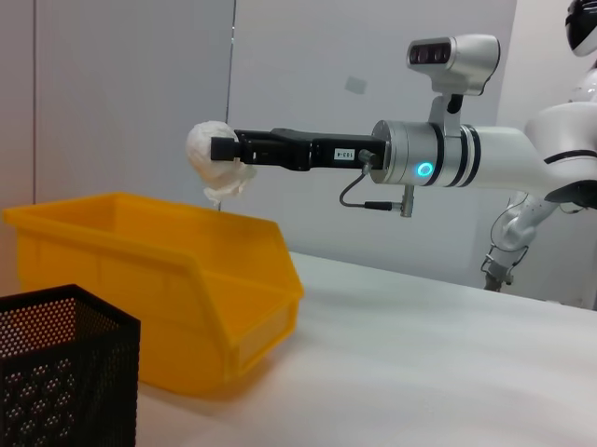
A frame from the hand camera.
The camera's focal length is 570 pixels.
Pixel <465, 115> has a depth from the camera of 818 mm.
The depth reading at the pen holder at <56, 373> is 272 mm.
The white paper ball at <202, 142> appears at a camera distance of 476 mm.
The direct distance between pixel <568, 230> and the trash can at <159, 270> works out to 2144 mm.
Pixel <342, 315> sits 643 mm from the camera.
